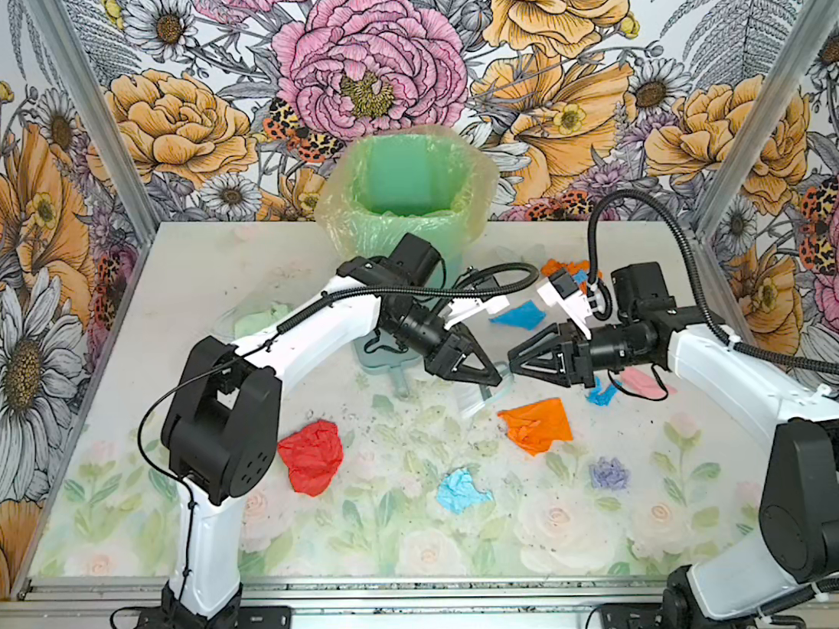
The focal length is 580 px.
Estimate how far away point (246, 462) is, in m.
0.517
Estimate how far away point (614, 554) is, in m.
0.834
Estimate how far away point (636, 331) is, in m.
0.691
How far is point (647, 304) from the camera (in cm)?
73.1
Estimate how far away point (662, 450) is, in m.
0.929
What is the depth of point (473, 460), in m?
0.911
